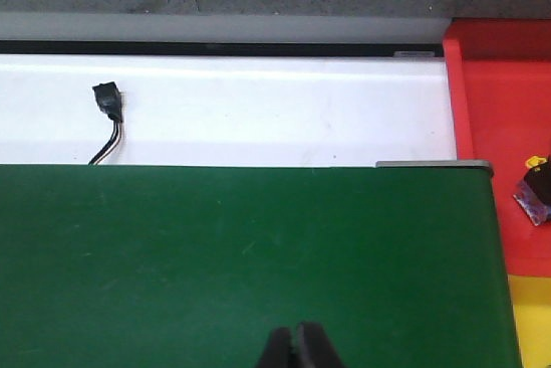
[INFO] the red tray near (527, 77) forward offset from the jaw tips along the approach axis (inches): 15
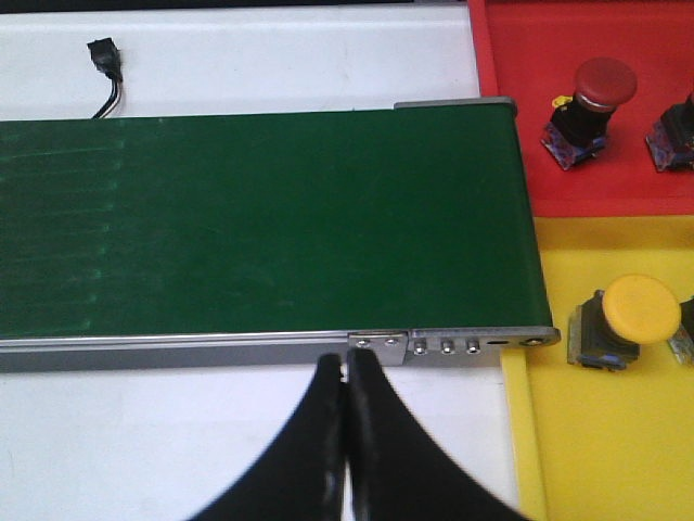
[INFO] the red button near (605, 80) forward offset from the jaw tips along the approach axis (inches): 10
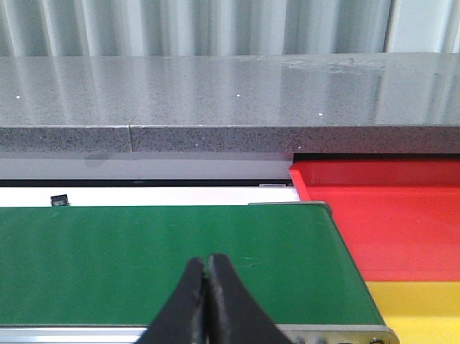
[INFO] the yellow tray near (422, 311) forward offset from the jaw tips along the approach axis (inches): 7
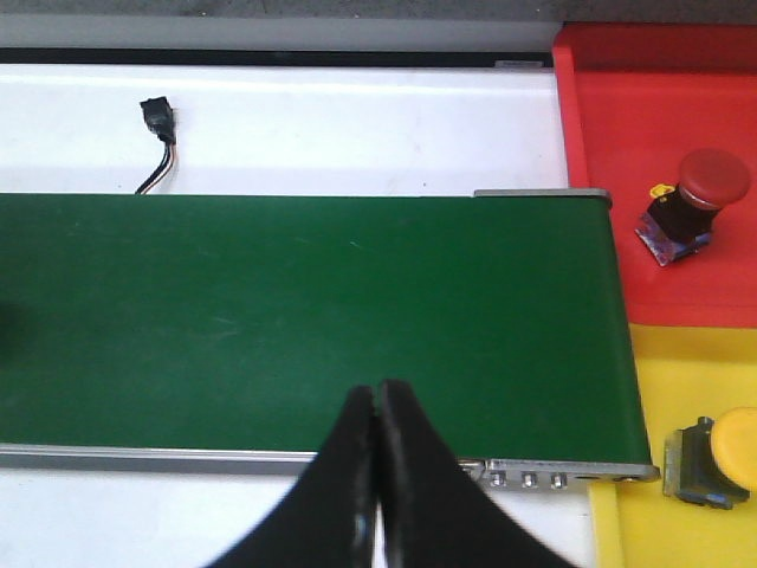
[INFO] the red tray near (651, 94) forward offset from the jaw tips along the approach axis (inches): 15
